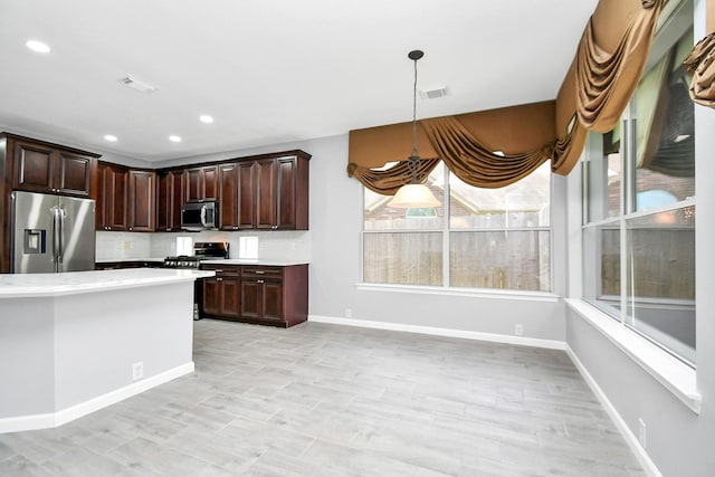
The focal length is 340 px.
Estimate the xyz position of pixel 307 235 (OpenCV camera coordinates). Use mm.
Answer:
(-778, -52, 5320)

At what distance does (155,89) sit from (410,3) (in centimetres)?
281

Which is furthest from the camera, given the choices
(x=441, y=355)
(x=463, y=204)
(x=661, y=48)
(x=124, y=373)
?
(x=463, y=204)

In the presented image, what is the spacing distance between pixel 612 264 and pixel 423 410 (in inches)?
77.1

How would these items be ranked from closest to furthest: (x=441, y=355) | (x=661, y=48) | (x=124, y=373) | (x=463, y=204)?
(x=661, y=48), (x=124, y=373), (x=441, y=355), (x=463, y=204)

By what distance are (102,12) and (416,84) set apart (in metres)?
2.62

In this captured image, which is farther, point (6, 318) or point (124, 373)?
point (124, 373)

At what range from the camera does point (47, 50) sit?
2.83 meters

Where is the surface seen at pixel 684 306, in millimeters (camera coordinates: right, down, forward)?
(1685, 351, 1754)

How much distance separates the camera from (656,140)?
6.66 feet

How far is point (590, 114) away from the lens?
207cm

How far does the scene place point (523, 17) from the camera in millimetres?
2467

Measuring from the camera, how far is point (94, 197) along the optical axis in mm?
5121

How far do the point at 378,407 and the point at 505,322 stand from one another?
88.6 inches

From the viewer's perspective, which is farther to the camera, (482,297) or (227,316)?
(227,316)

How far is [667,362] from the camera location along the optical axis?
5.68 feet

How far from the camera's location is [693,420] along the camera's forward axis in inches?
55.6

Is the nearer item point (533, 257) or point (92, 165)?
point (533, 257)

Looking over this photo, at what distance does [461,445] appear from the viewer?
207 cm

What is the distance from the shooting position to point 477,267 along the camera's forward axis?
432 centimetres

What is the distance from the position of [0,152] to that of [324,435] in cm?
518

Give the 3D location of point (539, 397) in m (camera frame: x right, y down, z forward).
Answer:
(1.43, 1.25, 2.69)

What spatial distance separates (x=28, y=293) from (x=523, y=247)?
14.7 feet
